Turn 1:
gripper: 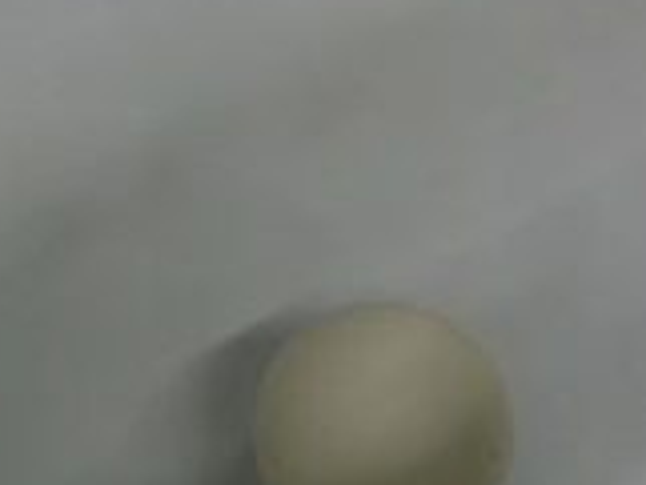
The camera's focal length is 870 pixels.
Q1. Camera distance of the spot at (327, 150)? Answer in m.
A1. 0.175 m

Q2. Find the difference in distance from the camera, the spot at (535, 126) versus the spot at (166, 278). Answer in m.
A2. 0.024 m

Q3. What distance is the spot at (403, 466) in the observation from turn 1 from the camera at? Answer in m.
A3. 0.121 m

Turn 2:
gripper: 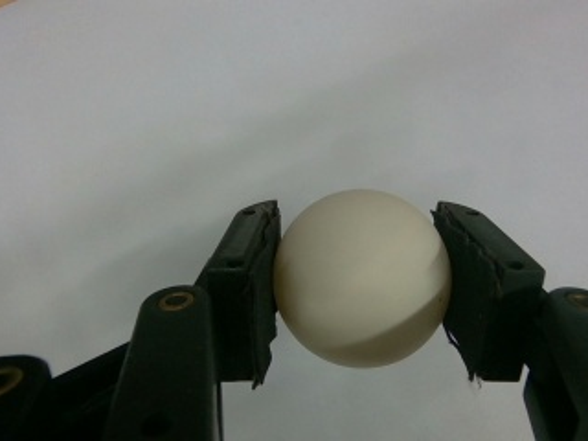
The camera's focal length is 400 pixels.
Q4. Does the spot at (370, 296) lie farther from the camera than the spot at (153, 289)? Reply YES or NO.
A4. NO

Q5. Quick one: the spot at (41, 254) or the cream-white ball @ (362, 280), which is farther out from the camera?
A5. The spot at (41, 254)

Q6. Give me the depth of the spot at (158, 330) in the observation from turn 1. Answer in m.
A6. 0.156 m

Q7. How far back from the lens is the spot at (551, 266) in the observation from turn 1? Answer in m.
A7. 0.173 m

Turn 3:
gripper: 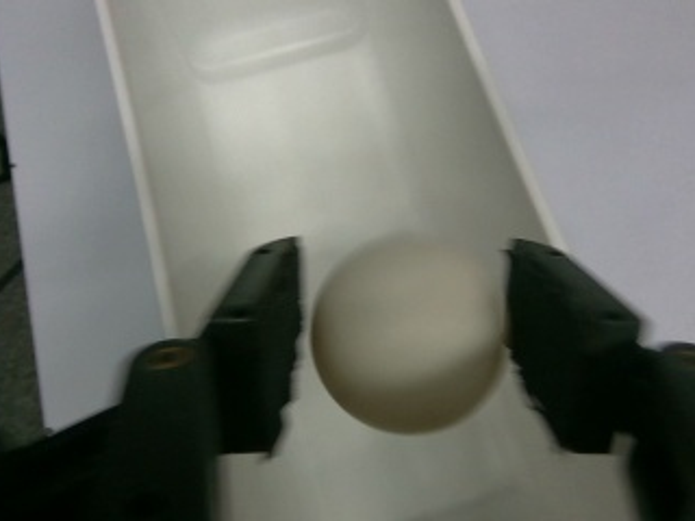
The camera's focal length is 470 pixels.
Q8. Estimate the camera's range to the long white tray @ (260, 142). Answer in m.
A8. 0.218 m

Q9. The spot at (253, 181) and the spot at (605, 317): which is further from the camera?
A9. The spot at (253, 181)

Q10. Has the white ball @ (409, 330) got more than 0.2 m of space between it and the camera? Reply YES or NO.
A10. NO

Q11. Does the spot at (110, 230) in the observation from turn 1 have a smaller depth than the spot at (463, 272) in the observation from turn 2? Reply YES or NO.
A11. NO

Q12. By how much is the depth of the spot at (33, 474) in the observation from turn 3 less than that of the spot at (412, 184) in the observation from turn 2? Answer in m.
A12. 0.129 m

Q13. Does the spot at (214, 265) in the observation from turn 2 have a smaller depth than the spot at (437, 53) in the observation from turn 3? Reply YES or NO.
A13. YES

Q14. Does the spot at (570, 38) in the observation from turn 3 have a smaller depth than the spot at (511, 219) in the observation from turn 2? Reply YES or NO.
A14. NO

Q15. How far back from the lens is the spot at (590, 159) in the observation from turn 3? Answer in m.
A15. 0.212 m

